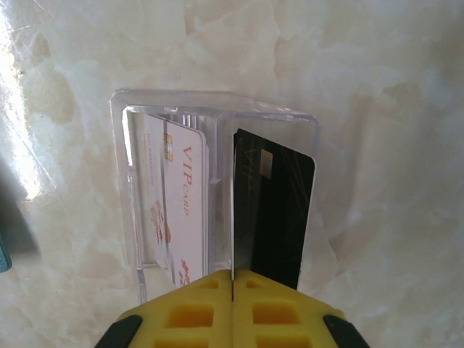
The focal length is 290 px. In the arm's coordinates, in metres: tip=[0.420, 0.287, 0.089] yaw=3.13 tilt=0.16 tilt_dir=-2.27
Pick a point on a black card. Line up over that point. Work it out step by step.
Black card: pixel (279, 210)
Where the gripper would land: (218, 197)
Error right in the picture ≈ 0.021 m
Error up in the picture ≈ 0.015 m (as if seen from straight overhead; perspective puts the point's pixel below the landing spot)
Picture right, in the arm's axes = (cos(yaw), sin(yaw)) = (cos(3.13), sin(3.13)) = (-1.000, 0.012)
Picture up, in the arm's axes = (-sin(yaw), cos(yaw)) = (-0.012, -1.000)
Move = error right × picture right + error up × picture up = 0.021 × (-1.000, 0.012) + 0.015 × (-0.012, -1.000) = (-0.021, -0.015) m
Target = tip + move = (0.420, 0.287) + (-0.021, -0.015) = (0.399, 0.272) m
Distance to move = √((-0.021)² + (-0.015)²) = 0.026 m
Lined up already (within 0.02 m)? 0.026 ≥ 0.02, so no
